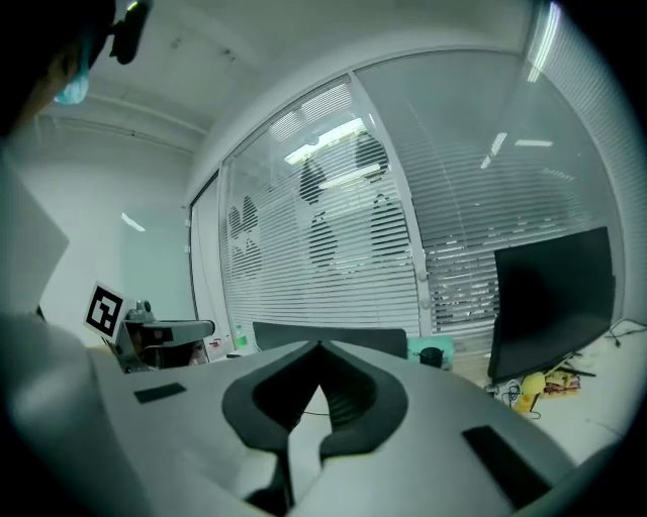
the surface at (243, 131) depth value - 95.7 cm
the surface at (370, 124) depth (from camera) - 53.5 cm
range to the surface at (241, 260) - 97.3 cm
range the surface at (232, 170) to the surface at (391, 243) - 133.7 cm
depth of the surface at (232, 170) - 104.1 cm
